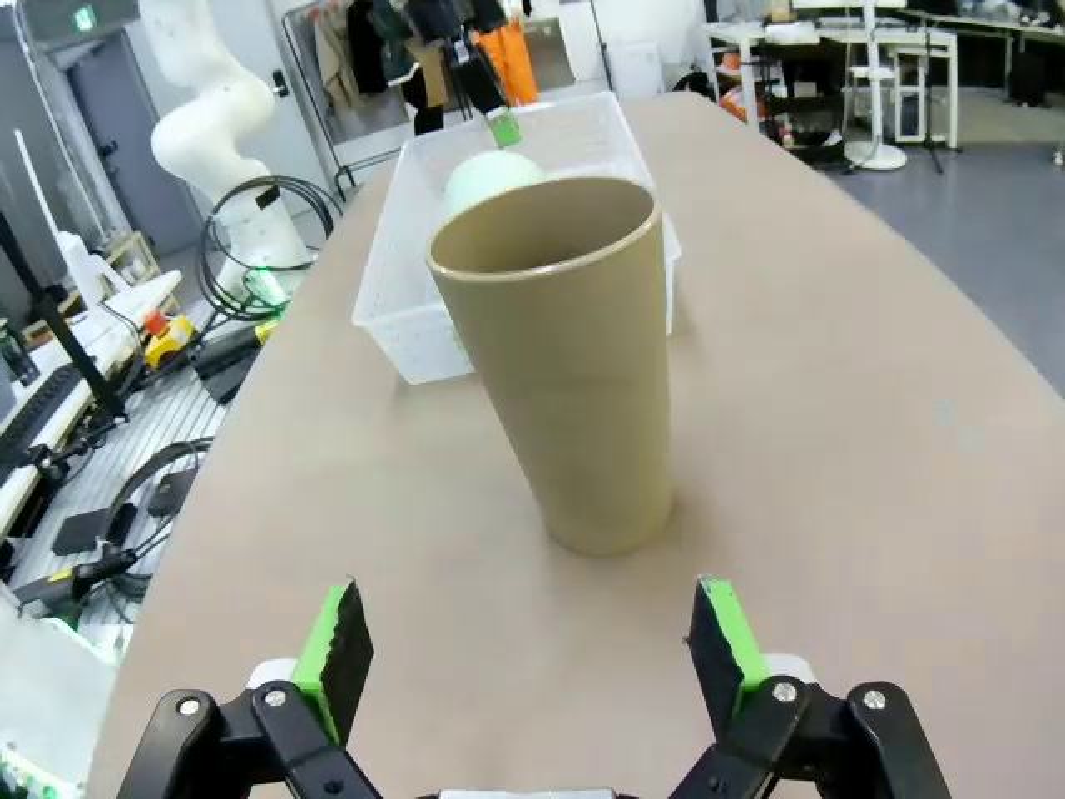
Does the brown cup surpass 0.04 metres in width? Yes
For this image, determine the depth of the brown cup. About 0.199 metres.
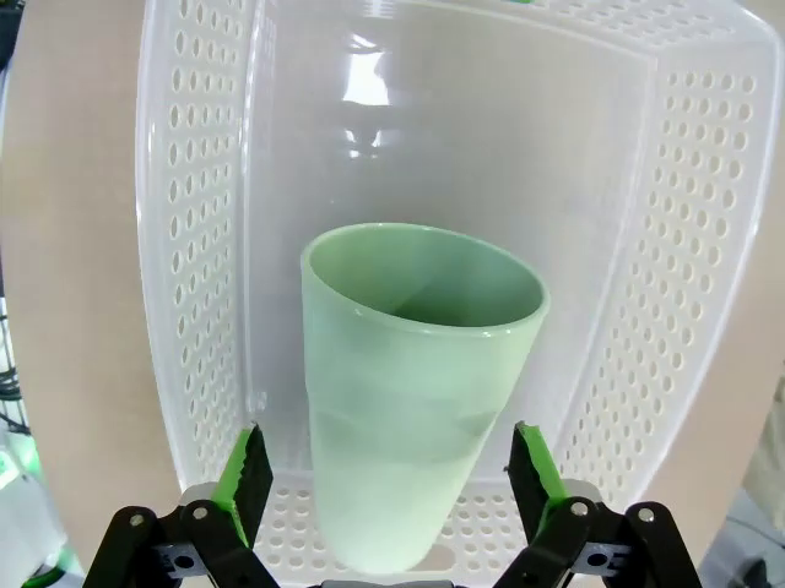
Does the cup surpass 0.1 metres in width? No
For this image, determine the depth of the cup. About 0.127 metres.
